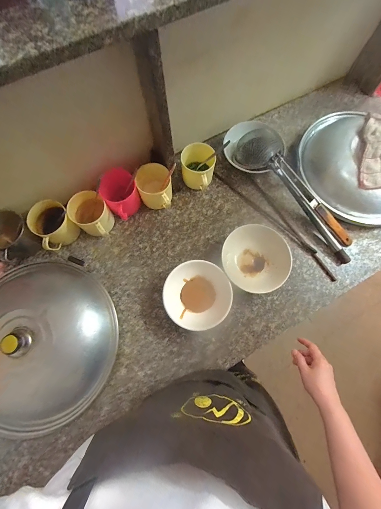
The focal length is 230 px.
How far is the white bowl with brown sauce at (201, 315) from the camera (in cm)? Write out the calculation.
Endpoints: (197, 260), (197, 331)
Real span ≈ 19.1 cm
Span in the image = 331 - 260 = 71 px
Distance from the camera = focal length × real span / span in the image = 230 × 19.1 / 71 = 61.9 cm
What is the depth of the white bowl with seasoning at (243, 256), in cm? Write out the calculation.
Endpoints: (221, 259), (292, 259)
Real span ≈ 19.9 cm
Span in the image = 292 - 221 = 71 px
Distance from the camera = focal length × real span / span in the image = 230 × 19.9 / 71 = 64.5 cm
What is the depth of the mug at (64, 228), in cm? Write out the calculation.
Endpoints: (36, 202), (67, 245)
Real span ≈ 14.7 cm
Span in the image = √((67 - 36)² + (245 - 202)²) = 53 px
Distance from the camera = focal length × real span / span in the image = 230 × 14.7 / 53 = 63.8 cm
